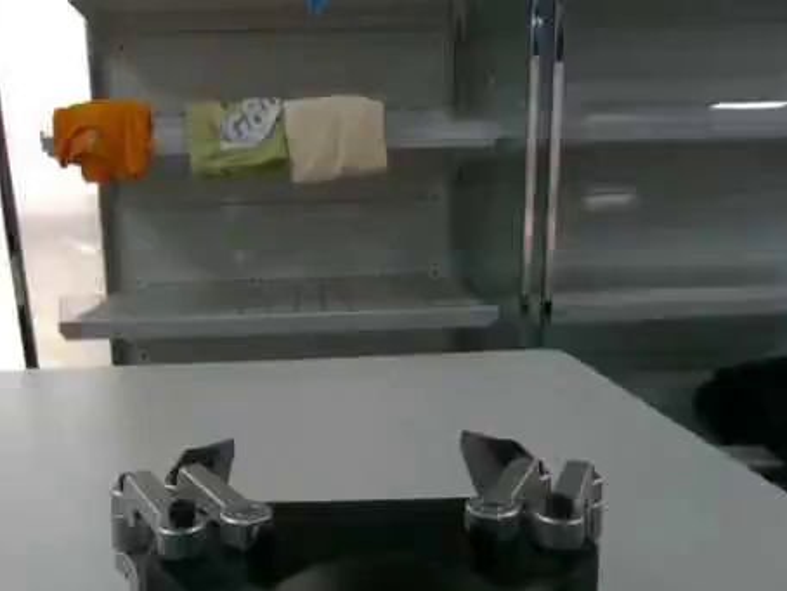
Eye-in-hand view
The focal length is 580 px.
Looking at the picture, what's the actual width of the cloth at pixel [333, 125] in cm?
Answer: About 18.7 cm.
